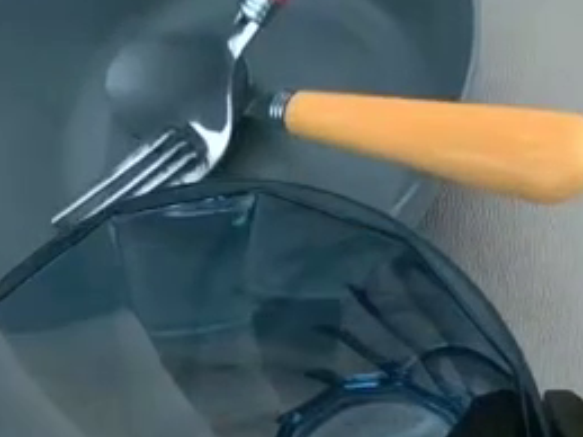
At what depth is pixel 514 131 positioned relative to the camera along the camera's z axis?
146 millimetres

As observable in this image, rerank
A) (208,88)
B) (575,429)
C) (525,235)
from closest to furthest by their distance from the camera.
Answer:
(575,429), (525,235), (208,88)

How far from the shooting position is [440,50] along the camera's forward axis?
0.210 metres

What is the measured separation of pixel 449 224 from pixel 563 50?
0.238 ft

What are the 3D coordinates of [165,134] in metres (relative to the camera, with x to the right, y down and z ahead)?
(-0.039, -0.026, 0.253)

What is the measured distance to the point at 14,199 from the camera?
23.9 centimetres

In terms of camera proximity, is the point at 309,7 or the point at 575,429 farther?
the point at 309,7

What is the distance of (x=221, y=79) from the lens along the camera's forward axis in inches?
9.97

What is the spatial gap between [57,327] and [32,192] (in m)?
0.111

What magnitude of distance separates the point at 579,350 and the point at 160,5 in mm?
182

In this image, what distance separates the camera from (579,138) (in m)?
0.137

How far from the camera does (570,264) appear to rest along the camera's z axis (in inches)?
8.35

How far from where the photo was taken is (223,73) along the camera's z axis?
253 mm

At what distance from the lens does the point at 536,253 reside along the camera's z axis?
0.711 ft

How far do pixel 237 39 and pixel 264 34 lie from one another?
0.041 m

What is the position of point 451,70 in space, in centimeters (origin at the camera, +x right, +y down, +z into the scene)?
(4.4, -4.0, 19.8)

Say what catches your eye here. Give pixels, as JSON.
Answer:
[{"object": "orange-handled fork", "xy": [401, 131]}]

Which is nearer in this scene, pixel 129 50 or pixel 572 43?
pixel 572 43
